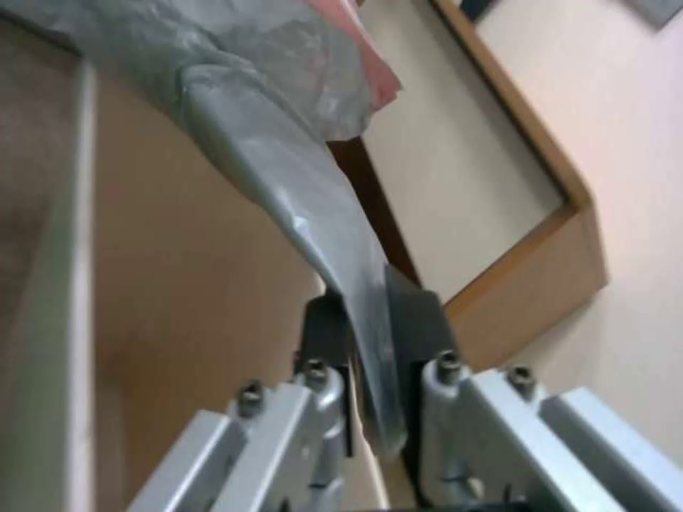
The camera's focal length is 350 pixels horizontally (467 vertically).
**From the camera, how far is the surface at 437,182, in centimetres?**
40.5 centimetres

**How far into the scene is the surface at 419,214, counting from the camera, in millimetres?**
417 millimetres

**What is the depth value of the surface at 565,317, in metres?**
0.592 metres

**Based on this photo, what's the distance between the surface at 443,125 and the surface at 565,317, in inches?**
14.9 inches

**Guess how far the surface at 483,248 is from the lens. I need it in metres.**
0.357 metres

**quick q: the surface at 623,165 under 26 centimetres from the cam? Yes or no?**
no

